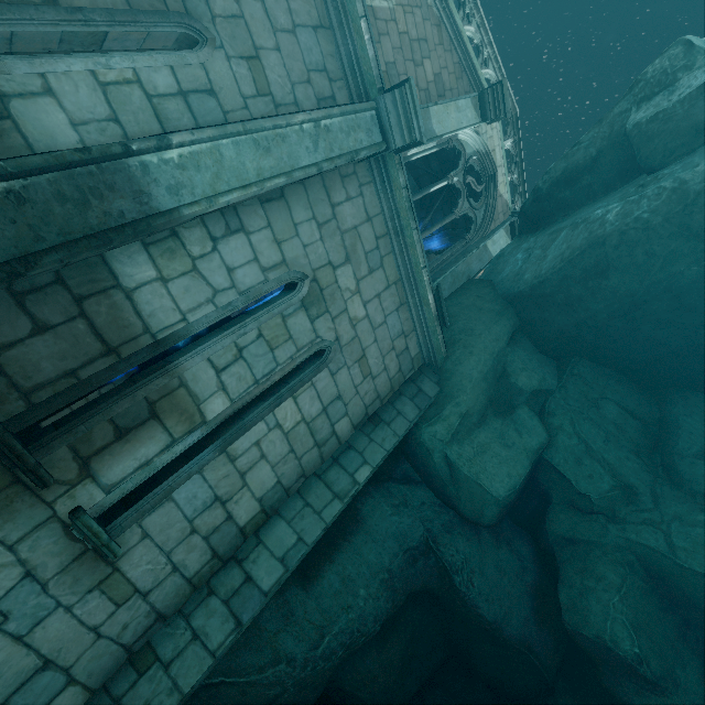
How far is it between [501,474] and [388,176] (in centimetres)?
467

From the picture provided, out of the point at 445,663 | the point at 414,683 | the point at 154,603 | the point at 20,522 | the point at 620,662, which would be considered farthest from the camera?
the point at 445,663

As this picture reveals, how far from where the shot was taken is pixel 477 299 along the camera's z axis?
768 centimetres

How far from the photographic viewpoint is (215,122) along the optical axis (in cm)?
344

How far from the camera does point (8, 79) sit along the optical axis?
7.98 ft

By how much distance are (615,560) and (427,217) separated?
9.91 m

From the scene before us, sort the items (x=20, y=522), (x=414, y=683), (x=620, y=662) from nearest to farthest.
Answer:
1. (x=20, y=522)
2. (x=620, y=662)
3. (x=414, y=683)

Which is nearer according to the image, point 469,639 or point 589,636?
point 589,636

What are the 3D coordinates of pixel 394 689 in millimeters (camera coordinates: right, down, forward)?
(722, 5728, 6000)

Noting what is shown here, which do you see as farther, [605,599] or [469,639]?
[469,639]

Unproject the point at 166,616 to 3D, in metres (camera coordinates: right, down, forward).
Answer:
(-1.84, 2.62, 3.50)

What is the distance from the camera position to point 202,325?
3521 mm

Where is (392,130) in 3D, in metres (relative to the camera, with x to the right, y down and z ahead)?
(0.49, -2.69, 4.28)

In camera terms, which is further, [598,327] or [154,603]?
[598,327]

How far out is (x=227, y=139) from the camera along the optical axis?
299 cm

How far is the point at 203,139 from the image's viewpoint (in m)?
2.82

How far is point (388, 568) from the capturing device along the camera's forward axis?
17.5ft

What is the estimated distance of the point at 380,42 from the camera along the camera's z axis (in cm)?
637

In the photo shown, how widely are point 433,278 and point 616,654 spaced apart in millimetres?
6685

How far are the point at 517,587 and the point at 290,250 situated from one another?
650 centimetres

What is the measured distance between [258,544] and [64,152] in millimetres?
4020

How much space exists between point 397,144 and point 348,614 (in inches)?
244

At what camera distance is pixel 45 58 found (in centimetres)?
257
